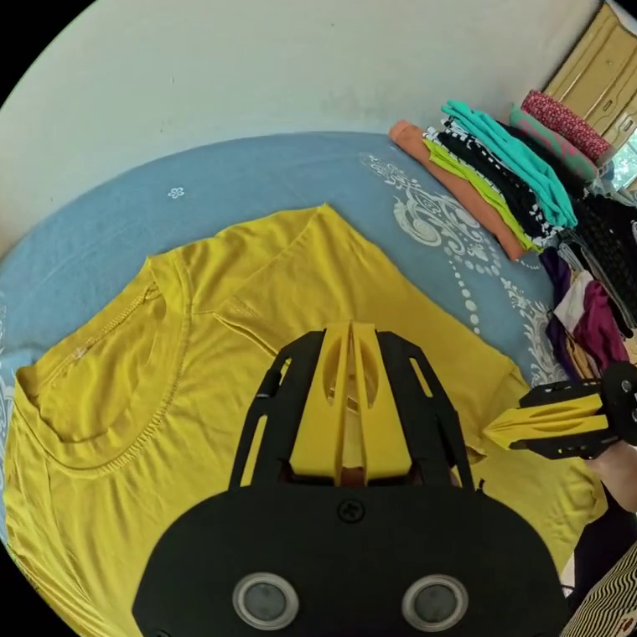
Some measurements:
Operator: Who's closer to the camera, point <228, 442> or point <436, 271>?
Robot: point <228, 442>
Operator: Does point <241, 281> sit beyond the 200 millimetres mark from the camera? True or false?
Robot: True
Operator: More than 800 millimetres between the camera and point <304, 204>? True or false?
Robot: False
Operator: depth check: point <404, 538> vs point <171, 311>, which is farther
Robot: point <171, 311>
